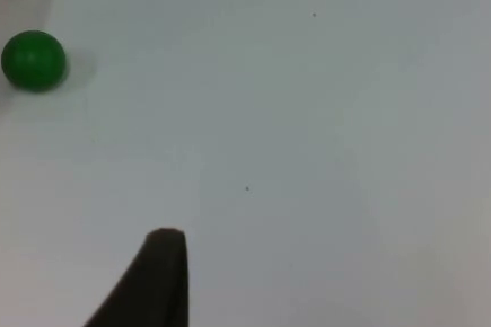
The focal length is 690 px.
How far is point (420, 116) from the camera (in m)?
0.478
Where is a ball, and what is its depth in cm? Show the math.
Location: (33, 55)
Edge pixels: (1, 61), (67, 61)
Apparent size = 67 - 1 = 66 px
Actual size: about 4.5 cm
Distance = focal length * actual size / apparent size = 690 * 4.5 / 66 = 47.0 cm
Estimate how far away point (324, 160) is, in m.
0.457
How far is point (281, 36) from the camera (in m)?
0.534
